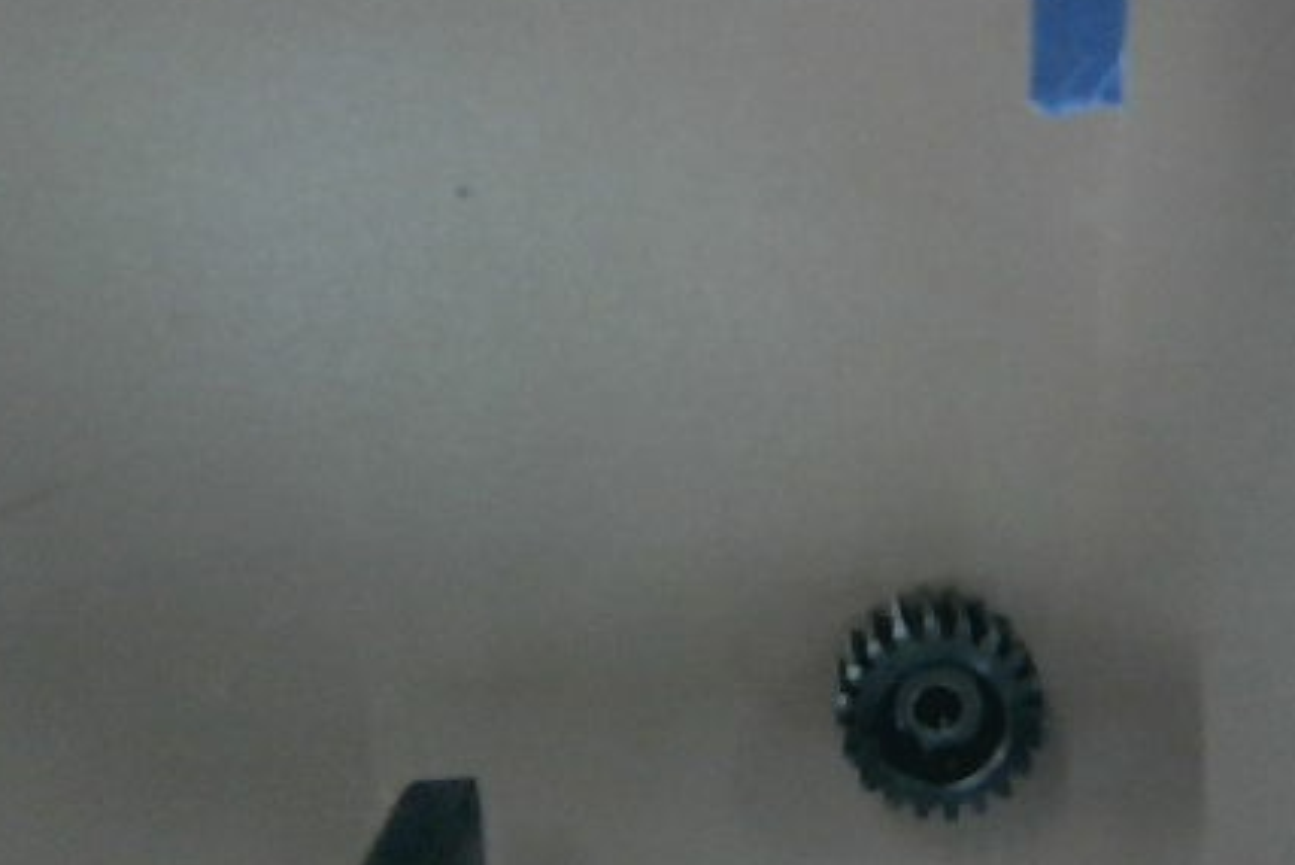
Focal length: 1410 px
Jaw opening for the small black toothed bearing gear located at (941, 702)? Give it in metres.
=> 0.022 m
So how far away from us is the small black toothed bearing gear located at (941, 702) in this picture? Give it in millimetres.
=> 149 mm
